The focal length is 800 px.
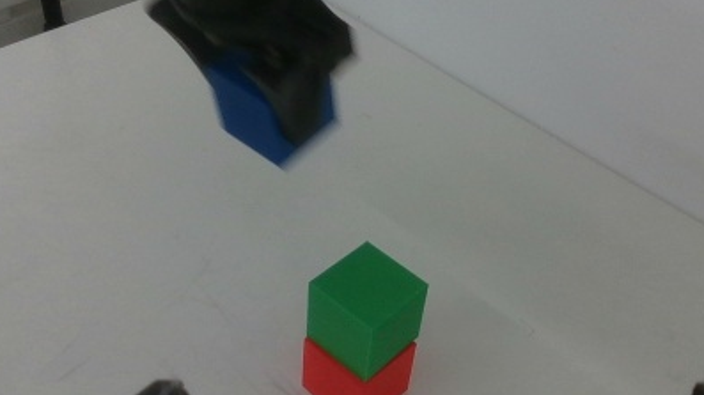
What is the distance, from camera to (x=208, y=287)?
0.591 metres

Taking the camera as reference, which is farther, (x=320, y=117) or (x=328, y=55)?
(x=320, y=117)

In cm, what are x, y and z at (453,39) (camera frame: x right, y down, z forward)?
(10.0, -15.5, 79.1)

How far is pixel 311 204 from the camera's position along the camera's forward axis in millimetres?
663

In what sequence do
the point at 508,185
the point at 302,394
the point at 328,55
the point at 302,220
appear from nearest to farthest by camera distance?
the point at 328,55 < the point at 302,394 < the point at 302,220 < the point at 508,185

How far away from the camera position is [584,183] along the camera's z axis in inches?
28.12

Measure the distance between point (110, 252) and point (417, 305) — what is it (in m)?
0.258

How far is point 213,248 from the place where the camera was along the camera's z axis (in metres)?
0.619

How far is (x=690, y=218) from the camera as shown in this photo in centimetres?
69.1

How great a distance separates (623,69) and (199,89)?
38.1cm

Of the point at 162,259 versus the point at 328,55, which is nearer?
the point at 328,55

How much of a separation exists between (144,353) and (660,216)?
44.2cm

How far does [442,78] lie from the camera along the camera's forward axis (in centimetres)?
80.9

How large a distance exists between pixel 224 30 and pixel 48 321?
28.1 centimetres

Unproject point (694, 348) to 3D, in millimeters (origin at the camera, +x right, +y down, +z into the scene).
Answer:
(258, 113, 589)

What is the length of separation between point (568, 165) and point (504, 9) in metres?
0.154

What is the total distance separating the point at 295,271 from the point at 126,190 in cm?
15.6

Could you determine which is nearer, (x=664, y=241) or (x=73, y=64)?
(x=664, y=241)

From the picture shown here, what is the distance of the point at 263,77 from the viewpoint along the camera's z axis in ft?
1.292

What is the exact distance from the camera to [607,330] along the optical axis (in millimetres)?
595

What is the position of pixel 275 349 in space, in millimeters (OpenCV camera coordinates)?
(-53, 106, 557)

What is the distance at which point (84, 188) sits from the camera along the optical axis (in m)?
0.652

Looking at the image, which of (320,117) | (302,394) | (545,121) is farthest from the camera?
(545,121)
